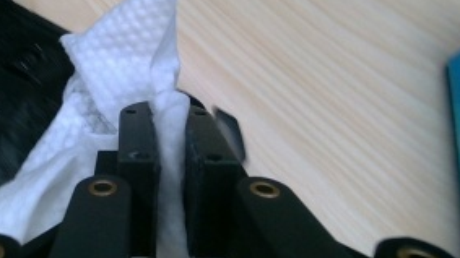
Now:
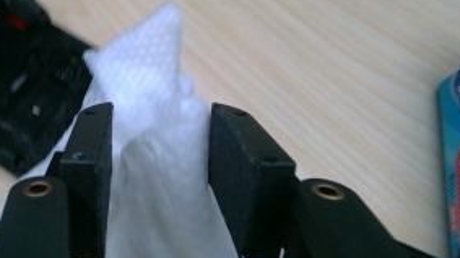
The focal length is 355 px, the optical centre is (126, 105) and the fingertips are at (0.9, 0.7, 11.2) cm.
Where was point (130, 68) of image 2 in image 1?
[120, 59]
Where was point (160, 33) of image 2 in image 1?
[153, 13]
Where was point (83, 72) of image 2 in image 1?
[50, 61]
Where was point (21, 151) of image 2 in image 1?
out of view
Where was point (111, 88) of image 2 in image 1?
[97, 84]
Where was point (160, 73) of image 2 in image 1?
[155, 64]
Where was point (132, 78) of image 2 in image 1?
[122, 71]
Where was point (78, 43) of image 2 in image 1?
[44, 24]
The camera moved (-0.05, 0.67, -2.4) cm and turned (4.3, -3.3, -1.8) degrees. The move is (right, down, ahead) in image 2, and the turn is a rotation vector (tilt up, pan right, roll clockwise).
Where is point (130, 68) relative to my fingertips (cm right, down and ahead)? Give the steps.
Same point in image 1: (120, 59)
Lens distortion: small
With the camera's turn undone = (120, 59) rotated by (-4.3, 3.3, 1.8) degrees = (141, 86)
Disparity in y = 86 - 68 = 18 px
Pixels from centre = 86 - 105 = -19 px
Depth = (focal length · move down - pixels from centre · move ahead) / disparity = (355 · 0.67 - (-19) · (-2.4)) / 18 = (237.85 - 45.6) / 18 = 192.25 / 18 = 10.7 cm
Right of the camera = (x - centre x) · depth / focal length = (130 - 126) · 10.7 / 355 = 0.1 cm
Down from the camera = (y - centre y) · depth / focal length = (68 - 105) · 10.7 / 355 = -1.1 cm
Offset = (right, down, depth) - fingertips = (0.1, -1.1, 10.7) - (0.9, 0.7, 11.2) = (-0.8, -1.8, -0.5) cm
Would the fingertips close on that exact spot? no
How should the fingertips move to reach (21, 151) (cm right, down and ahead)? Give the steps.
Same point in image 1: out of view, so can't triangulate
Depth by eye ≈ 13.3 cm
Right of the camera = (x - centre x) · depth / focal length = (21 - 126) · 13.3 / 355 = -3.9 cm
Down from the camera = (y - centre y) · depth / focal length = (151 - 105) · 13.3 / 355 = 1.7 cm
Offset = (right, down, depth) - fingertips = (-3.9, 1.7, 13.3) - (0.9, 0.7, 11.2) = (-4.8, 1.0, 2.1) cm
Would the fingertips close on that exact spot? no
